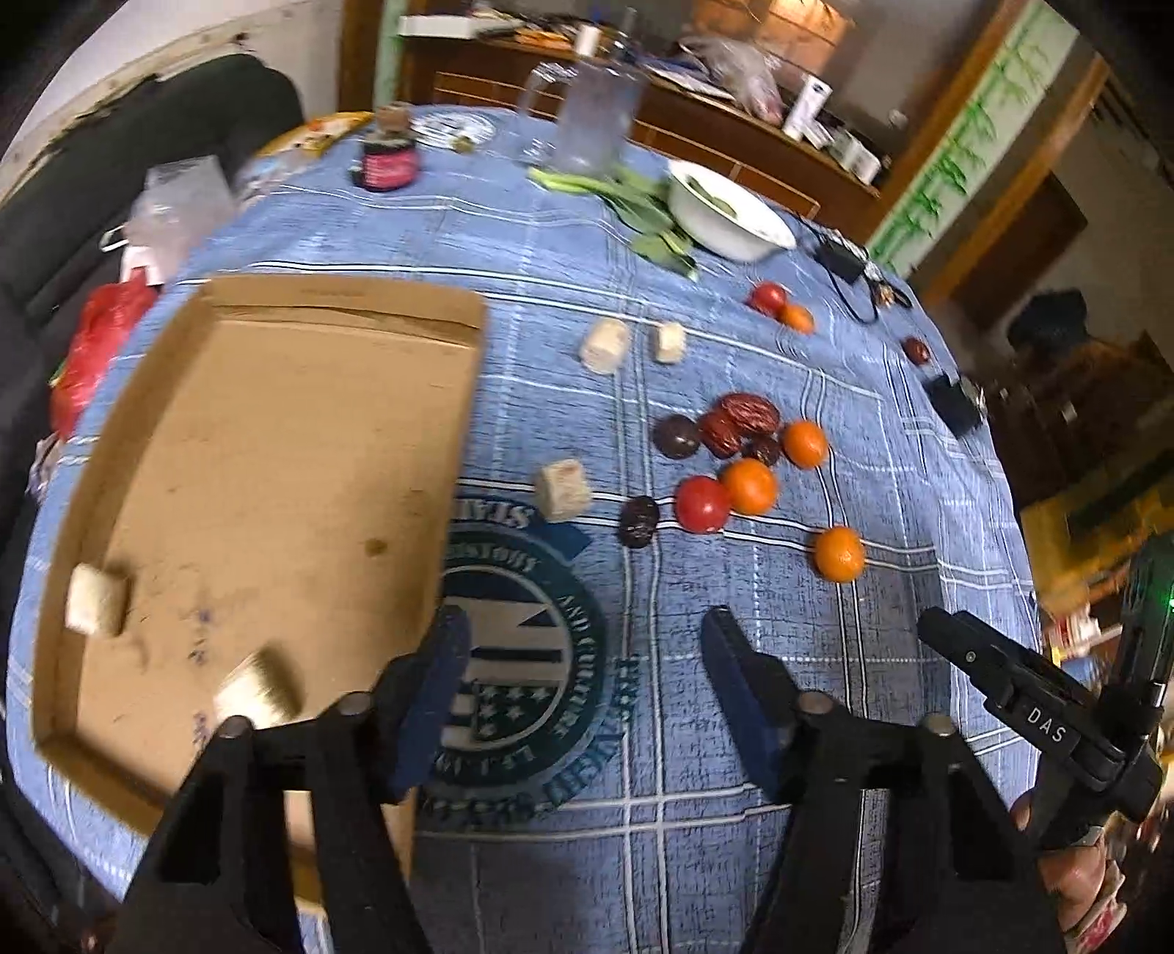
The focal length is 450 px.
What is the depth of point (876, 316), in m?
0.46
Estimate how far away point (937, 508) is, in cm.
31.1
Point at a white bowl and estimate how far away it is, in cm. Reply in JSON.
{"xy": [752, 233], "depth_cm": 33.5}
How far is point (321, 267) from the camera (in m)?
0.24
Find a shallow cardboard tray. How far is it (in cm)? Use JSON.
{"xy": [266, 481], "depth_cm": 18.6}
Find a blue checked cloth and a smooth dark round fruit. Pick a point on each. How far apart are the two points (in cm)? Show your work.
Blue checked cloth: at (658, 859), depth ≈ 15.5 cm
Smooth dark round fruit: at (674, 435), depth ≈ 25.2 cm
Offset in the image plane ≈ 20.1 cm
Depth offset = 25.2 - 15.5 = 9.7 cm
Straight-line distance = √(offset in the image plane² + depth offset²) = √(20.1² + 9.7²) = 22.3 cm
